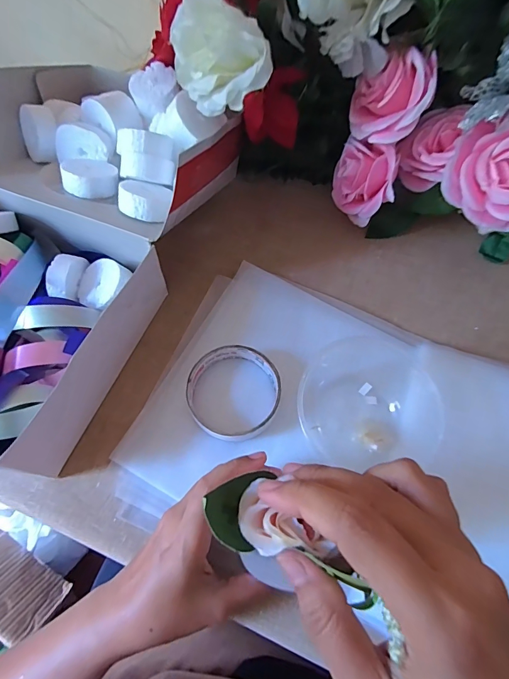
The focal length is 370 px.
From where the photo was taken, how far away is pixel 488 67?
282 mm

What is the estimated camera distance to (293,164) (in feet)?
1.50

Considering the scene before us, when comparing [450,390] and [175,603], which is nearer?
[175,603]

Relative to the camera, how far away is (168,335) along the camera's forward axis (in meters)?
0.37

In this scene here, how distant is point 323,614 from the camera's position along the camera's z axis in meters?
0.14

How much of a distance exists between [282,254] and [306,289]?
54mm

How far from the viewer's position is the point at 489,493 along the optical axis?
311mm

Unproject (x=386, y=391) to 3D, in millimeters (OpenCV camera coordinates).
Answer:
(122, 49, 343)

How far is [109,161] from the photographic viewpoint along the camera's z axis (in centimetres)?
37.9

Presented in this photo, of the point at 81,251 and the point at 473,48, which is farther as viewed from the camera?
the point at 81,251

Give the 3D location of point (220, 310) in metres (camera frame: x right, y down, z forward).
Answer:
(-0.034, -0.029, 0.373)

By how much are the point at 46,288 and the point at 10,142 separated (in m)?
0.18

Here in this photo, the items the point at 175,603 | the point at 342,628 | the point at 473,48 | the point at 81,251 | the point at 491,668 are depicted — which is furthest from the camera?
the point at 81,251

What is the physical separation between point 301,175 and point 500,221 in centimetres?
23.4

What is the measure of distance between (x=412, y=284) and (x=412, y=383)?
0.12 meters

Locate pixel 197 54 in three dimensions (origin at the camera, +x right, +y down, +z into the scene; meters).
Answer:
(-0.044, -0.219, 0.286)

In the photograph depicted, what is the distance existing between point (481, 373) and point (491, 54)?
0.848ft

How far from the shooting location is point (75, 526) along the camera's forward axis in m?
0.29

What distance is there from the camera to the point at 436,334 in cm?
38.1

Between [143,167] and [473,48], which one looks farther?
[143,167]

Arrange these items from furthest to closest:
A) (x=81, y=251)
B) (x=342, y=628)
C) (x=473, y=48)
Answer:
1. (x=81, y=251)
2. (x=473, y=48)
3. (x=342, y=628)

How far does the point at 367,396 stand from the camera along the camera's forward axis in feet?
1.12

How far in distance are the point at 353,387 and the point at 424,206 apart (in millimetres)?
235
